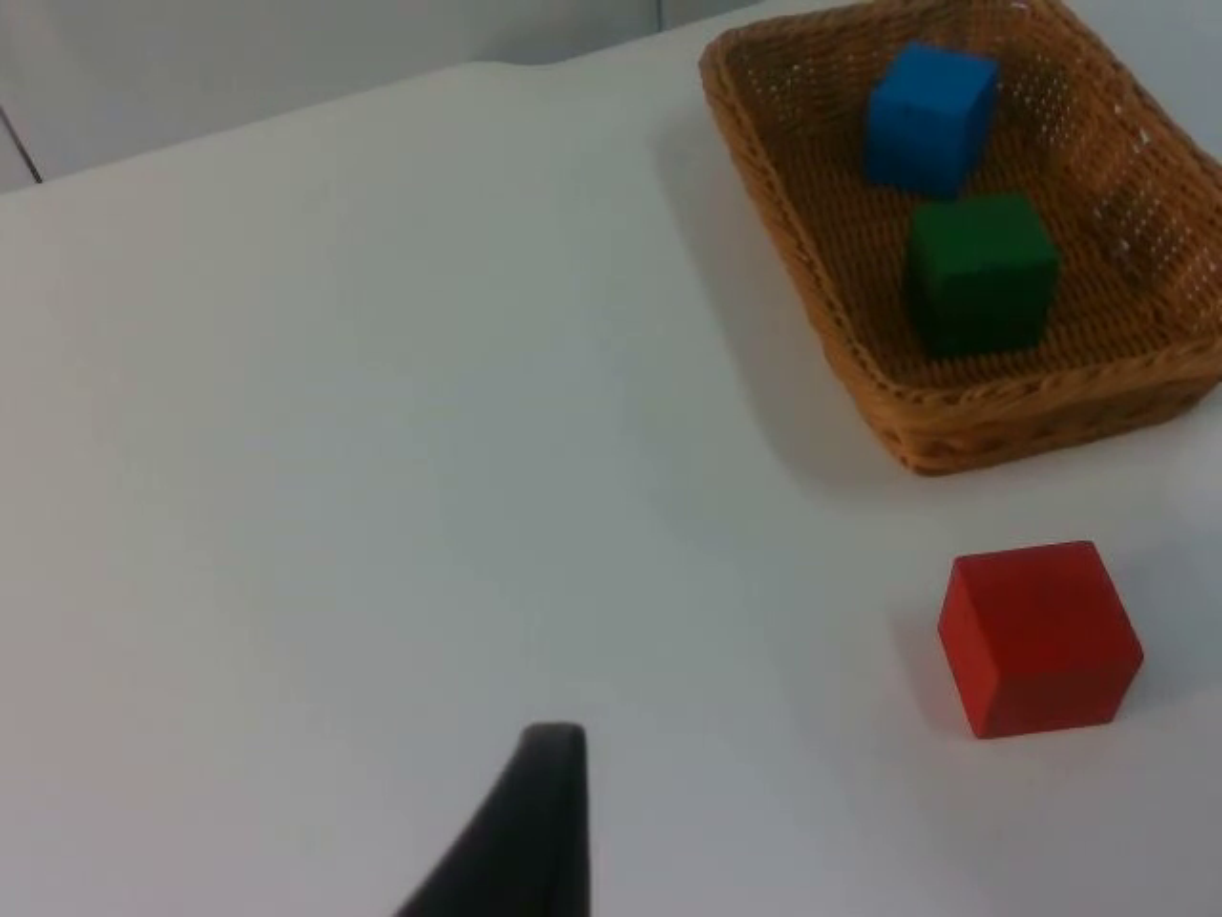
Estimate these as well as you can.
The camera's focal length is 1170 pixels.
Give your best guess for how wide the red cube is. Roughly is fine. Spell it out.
Sixty-six millimetres
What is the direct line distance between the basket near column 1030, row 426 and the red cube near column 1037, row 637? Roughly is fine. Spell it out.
One hundred thirteen millimetres
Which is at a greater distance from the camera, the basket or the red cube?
The basket
